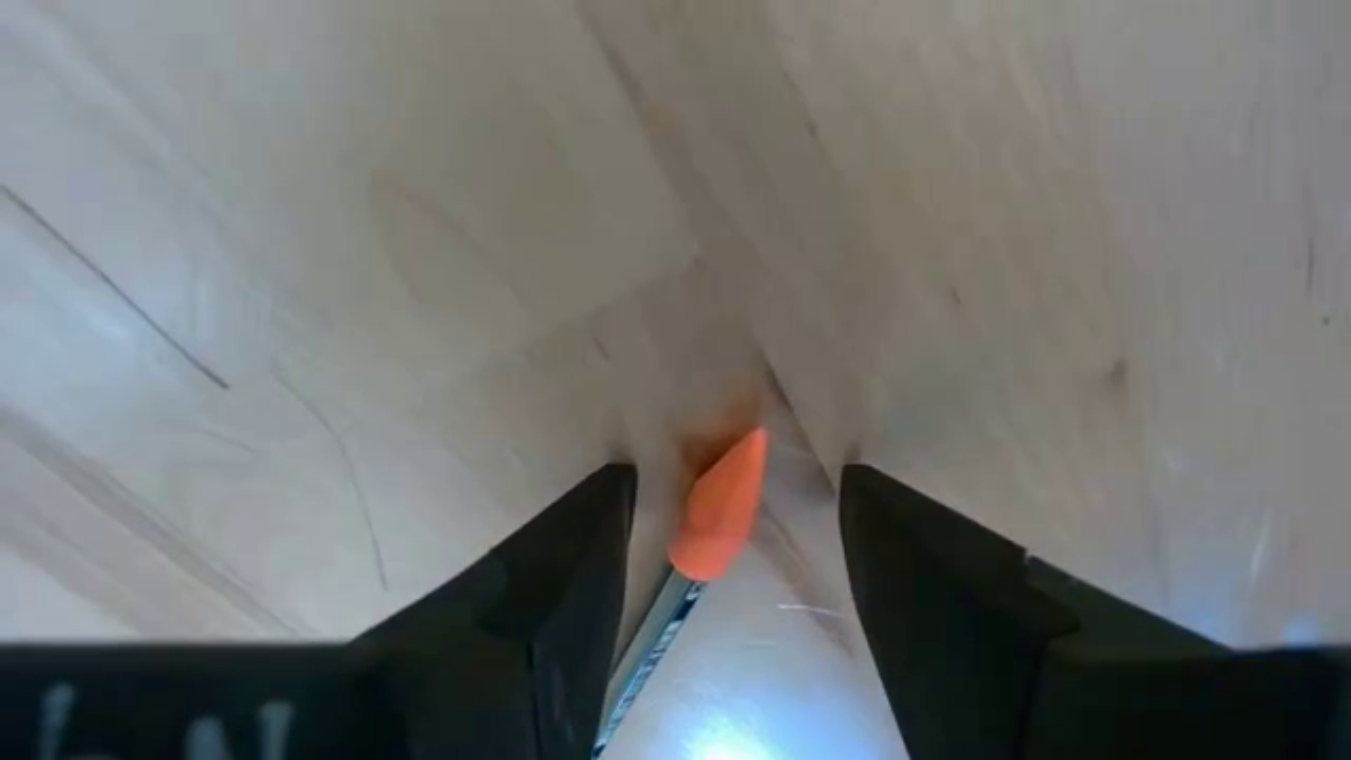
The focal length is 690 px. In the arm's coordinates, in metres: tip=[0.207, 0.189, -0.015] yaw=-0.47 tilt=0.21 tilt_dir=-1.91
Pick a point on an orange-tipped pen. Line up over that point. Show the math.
Orange-tipped pen: pixel (718, 507)
Spot straight below the gripper: (739, 497)
Error right in the image ≈ -0.003 m
Error up in the image ≈ 0.000 m
Image right, in the arm's axes = (cos(yaw), sin(yaw)) = (cos(-0.47), sin(-0.47)) = (0.892, -0.453)
Image up, in the arm's axes = (-sin(yaw), cos(yaw)) = (0.453, 0.892)
Move = error right × image right + error up × image up = -0.003 × (0.892, -0.453) + 0.000 × (0.453, 0.892) = (-0.003, 0.001) m
Target = tip + move = (0.207, 0.189) + (-0.003, 0.001) = (0.204, 0.190) m
Length of the move = √((-0.003)² + 0.001²) = 0.003 m
Lined up before moving (within 0.02 m)? 0.003 < 0.02, so yes
